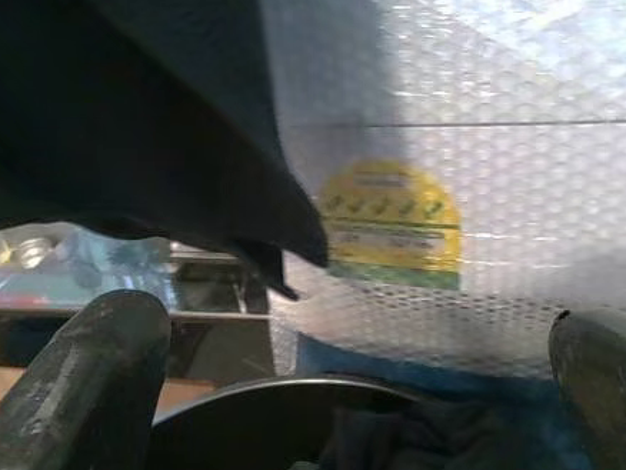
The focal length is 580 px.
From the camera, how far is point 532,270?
0.29 metres

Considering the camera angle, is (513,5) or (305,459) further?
(305,459)

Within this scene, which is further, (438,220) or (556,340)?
(438,220)

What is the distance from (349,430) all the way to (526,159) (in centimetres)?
15.7

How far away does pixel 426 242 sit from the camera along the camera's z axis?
11.97 inches

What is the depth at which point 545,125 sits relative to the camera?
25.2 centimetres

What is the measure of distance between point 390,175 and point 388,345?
123mm

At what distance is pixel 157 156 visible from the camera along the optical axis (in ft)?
0.53

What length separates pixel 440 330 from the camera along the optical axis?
0.34 metres

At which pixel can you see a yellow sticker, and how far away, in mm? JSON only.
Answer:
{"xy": [395, 215], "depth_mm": 299}

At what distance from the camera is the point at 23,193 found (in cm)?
17.2

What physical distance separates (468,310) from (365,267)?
63 millimetres

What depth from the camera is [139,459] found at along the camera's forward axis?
0.253 ft

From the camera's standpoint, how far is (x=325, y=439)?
0.34 metres

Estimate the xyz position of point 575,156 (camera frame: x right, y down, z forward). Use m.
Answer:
(0.116, -0.035, 0.256)

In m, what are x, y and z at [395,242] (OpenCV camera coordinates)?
(0.044, 0.004, 0.311)

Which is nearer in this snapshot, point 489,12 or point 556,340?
point 556,340

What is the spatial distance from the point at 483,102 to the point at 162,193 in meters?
0.15
